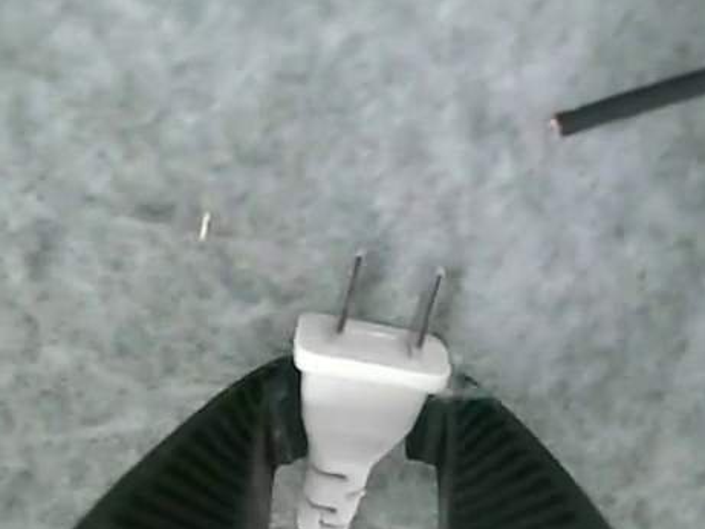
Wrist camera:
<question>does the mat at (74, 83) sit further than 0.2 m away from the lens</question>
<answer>No</answer>
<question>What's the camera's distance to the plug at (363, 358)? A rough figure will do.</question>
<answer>Around 11 cm</answer>
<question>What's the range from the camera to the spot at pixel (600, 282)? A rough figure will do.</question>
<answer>Around 11 cm</answer>
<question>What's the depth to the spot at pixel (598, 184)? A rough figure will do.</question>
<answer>Around 11 cm</answer>
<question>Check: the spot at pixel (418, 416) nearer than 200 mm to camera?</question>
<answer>Yes</answer>
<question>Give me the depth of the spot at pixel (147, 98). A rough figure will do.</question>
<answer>Around 10 cm</answer>
